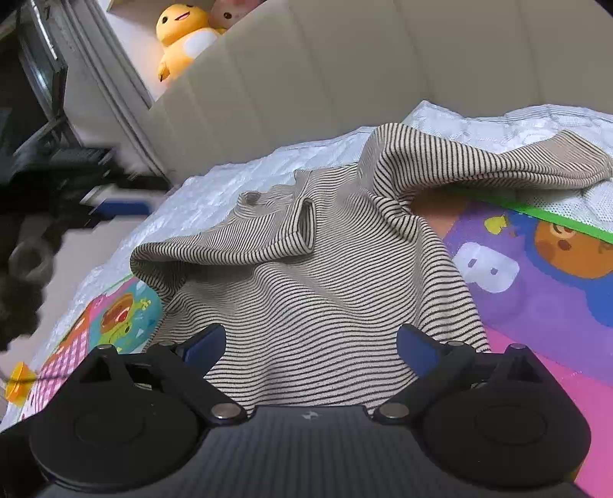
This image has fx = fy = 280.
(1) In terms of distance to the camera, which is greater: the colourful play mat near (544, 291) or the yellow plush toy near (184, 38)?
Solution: the yellow plush toy
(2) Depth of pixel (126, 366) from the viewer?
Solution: 73 mm
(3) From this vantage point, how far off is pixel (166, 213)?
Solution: 669 mm
